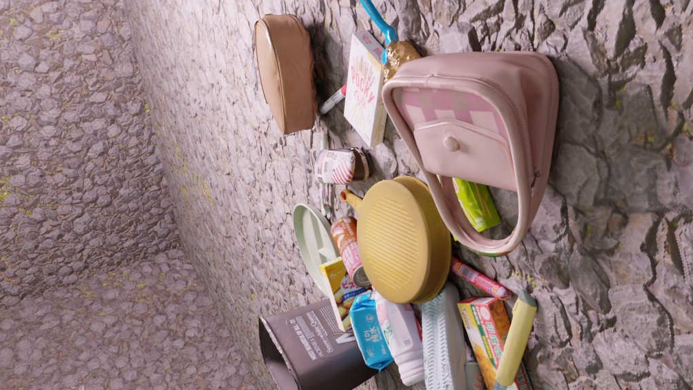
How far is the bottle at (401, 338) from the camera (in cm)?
110.6
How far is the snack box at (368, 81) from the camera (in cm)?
94.3
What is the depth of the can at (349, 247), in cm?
113.2
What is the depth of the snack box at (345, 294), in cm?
122.9
